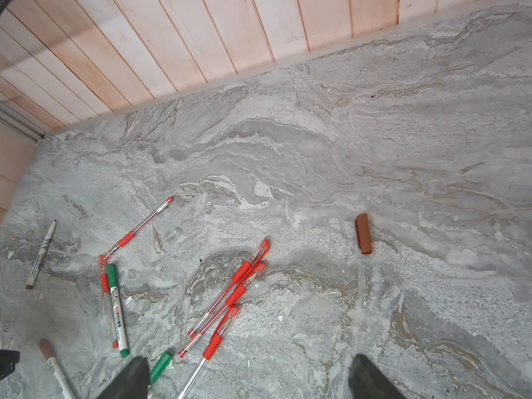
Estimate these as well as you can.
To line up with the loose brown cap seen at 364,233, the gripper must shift right.
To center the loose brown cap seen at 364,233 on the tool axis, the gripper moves 13cm right and 7cm down.
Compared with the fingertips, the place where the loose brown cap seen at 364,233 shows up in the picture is higher.
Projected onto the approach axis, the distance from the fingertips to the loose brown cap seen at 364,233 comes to 20cm.
